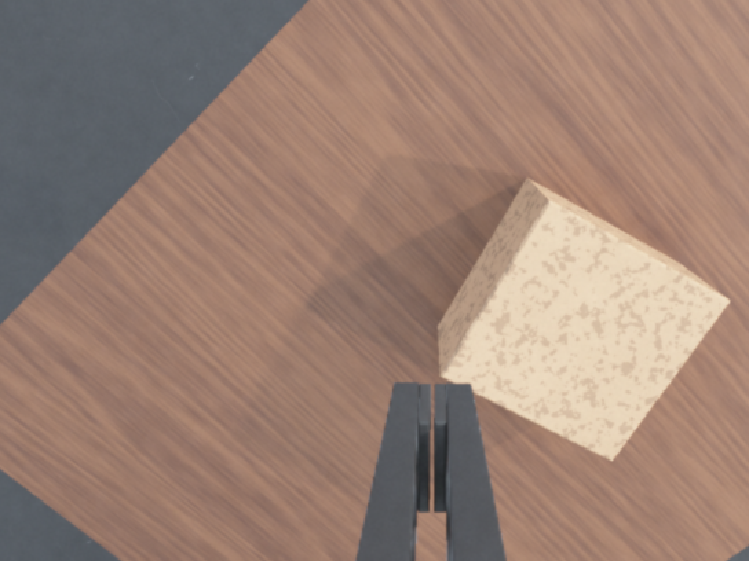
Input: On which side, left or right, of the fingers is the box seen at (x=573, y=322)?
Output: right
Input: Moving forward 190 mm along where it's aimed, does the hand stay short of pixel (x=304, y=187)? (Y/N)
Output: N
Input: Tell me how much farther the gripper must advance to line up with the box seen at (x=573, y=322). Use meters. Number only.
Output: 0.071
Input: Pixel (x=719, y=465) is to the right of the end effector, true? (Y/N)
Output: Y
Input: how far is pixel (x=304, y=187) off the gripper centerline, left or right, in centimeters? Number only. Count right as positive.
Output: -4.9
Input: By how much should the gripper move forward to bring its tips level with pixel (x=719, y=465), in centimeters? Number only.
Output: 11.7
